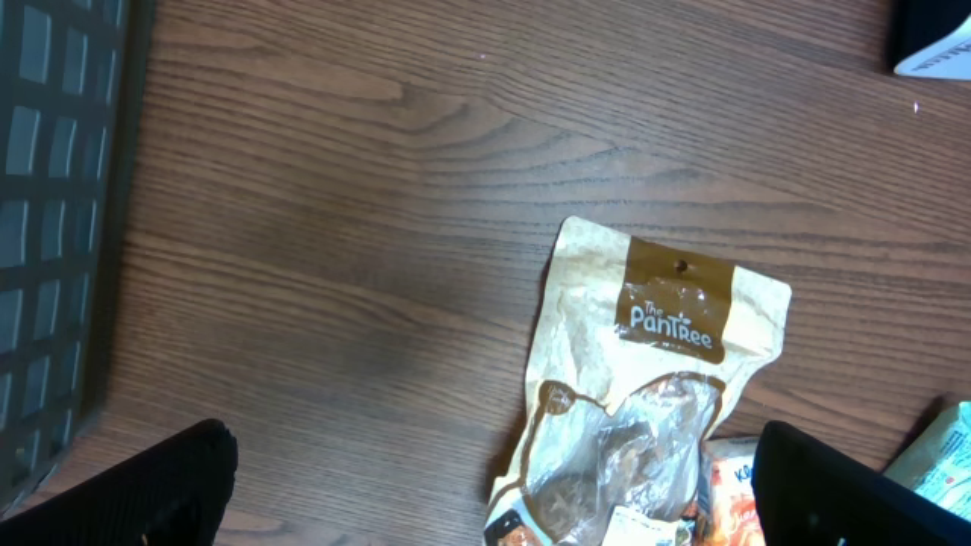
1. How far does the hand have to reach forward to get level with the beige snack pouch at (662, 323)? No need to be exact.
18 centimeters in the pointing direction.
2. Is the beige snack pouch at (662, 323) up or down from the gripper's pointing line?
The gripper should go down.
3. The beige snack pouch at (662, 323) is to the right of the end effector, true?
Yes
